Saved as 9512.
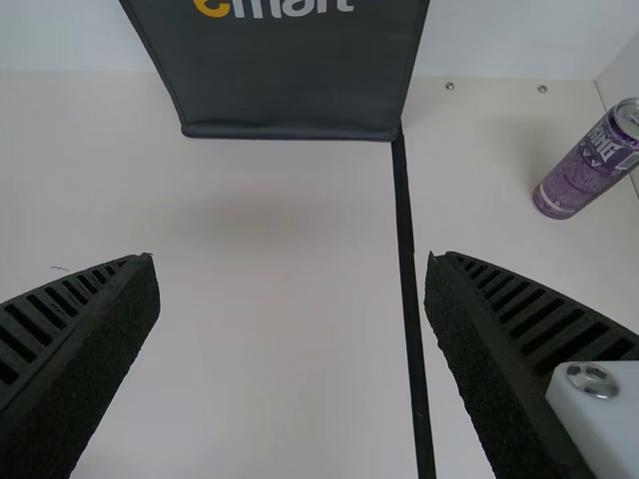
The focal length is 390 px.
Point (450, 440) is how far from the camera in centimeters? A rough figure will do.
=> ~39 cm
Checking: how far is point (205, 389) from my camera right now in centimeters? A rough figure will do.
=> ~40 cm
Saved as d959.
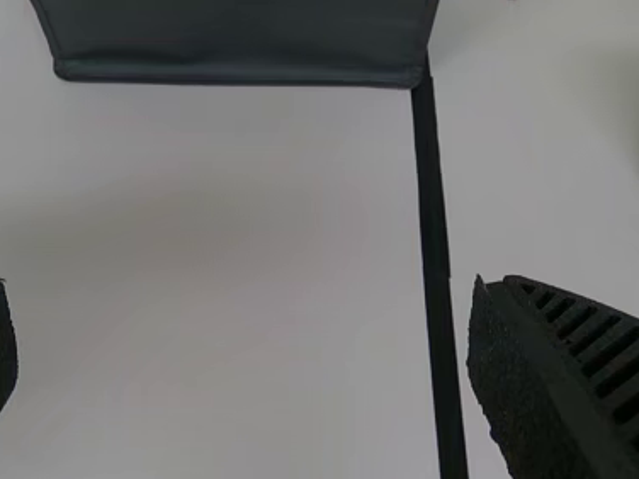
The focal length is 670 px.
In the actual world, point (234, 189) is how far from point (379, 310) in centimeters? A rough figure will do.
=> ~14 cm
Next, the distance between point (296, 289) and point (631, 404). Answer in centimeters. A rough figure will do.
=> ~39 cm
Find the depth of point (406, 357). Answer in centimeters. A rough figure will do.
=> ~45 cm
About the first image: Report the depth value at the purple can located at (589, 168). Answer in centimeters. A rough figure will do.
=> ~41 cm
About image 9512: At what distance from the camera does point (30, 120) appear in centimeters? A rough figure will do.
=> ~54 cm
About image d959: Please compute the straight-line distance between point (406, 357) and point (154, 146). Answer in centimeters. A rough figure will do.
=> ~25 cm
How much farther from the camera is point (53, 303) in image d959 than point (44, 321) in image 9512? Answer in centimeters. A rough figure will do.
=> 37 cm
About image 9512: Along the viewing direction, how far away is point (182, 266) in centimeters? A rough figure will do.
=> ~46 cm
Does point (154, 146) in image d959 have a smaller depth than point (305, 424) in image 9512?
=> no
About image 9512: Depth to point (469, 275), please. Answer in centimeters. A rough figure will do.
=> ~10 cm
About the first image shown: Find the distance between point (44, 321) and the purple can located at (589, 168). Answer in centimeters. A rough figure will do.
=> ~48 cm
